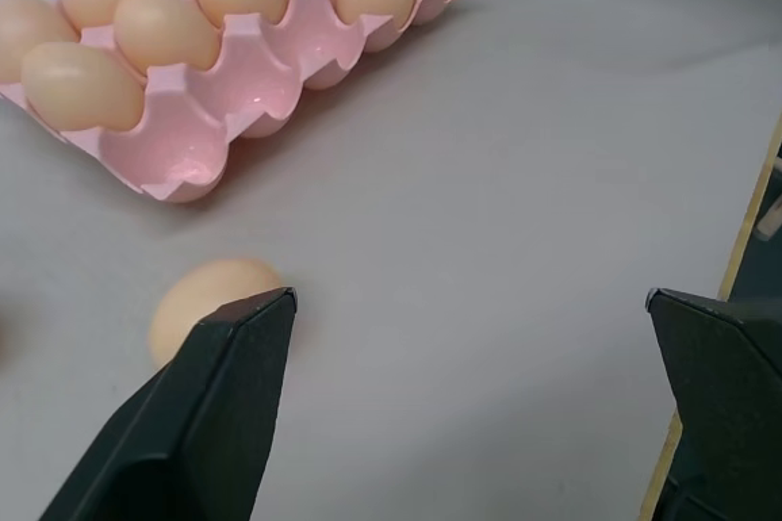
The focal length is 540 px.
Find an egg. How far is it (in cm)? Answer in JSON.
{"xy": [219, 283], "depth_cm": 17.5}
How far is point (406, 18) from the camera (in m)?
0.28
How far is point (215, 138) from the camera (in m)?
0.23
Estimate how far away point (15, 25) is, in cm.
22.6
